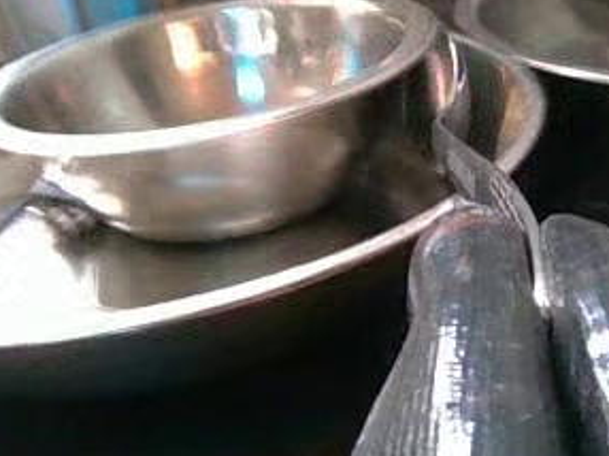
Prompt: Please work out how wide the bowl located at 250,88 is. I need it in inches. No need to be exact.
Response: 4 inches

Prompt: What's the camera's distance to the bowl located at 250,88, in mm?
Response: 260 millimetres

